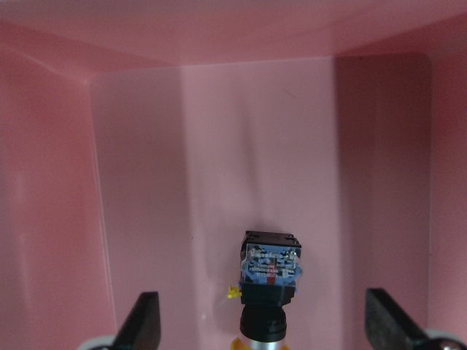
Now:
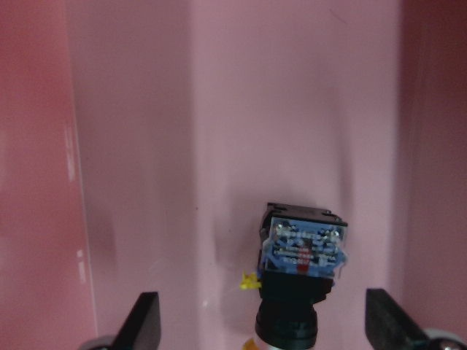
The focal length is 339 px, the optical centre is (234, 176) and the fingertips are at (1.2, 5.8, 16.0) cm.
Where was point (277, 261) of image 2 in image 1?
[252, 275]
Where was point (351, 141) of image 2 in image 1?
[305, 182]
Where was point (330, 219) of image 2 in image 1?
[290, 243]
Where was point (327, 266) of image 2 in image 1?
[288, 277]
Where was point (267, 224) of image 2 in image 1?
[244, 248]
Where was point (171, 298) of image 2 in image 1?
[173, 308]
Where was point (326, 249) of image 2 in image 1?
[287, 264]
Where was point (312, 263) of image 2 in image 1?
[277, 276]
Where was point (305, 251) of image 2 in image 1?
[272, 267]
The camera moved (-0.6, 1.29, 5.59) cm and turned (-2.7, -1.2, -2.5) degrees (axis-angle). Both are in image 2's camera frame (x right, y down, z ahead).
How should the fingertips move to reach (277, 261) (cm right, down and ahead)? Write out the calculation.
In image 1: (252, 275)
Lens distortion: small
Corrected for the turn = (252, 275) rotated by (2.7, 1.2, 2.5) degrees = (255, 259)
Parallax in x = 255 - 277 = -22 px
Pixels from centre = 255 - 234 = 21 px
Depth = (focal length × move right - pixels from centre × move ahead) / parallax = (339 × (-0.6) - 21 × 5.59) / (-22) = (-203.4 - 117.39) / (-22) = -320.79 / (-22) = 14.6 cm
Right of the camera = (x - centre x) × depth / focal length = (277 - 234) × 14.6 / 339 = 1.9 cm
Down from the camera = (y - centre y) × depth / focal length = (261 - 176) × 14.6 / 339 = 3.7 cm
Offset = (right, down, depth) - fingertips = (1.9, 3.7, 14.6) - (1.2, 5.8, 16.0) = (0.7, -2.1, -1.4) cm
Would the fingertips close on that exact spot? no
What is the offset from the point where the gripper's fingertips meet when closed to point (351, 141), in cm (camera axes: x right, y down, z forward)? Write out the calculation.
In image 1: (305, 182)
Lens distortion: small
Corrected for the turn = (305, 182) rotated by (2.7, 1.2, 2.5) degrees = (312, 169)
Parallax in x = 312 - 351 = -39 px
Pixels from centre = 312 - 234 = 78 px
Depth = (focal length × move right - pixels from centre × move ahead) / parallax = (339 × (-0.6) - 78 × 5.59) / (-39) = (-203.4 - 436.02) / (-39) = -639.42 / (-39) = 16.4 cm
Right of the camera = (x - centre x) × depth / focal length = (351 - 234) × 16.4 / 339 = 5.7 cm
Down from the camera = (y - centre y) × depth / focal length = (141 - 176) × 16.4 / 339 = -1.7 cm
Offset = (right, down, depth) - fingertips = (5.7, -1.7, 16.4) - (1.2, 5.8, 16.0) = (4.5, -7.5, 0.4) cm
Would the fingertips close on that exact spot? no
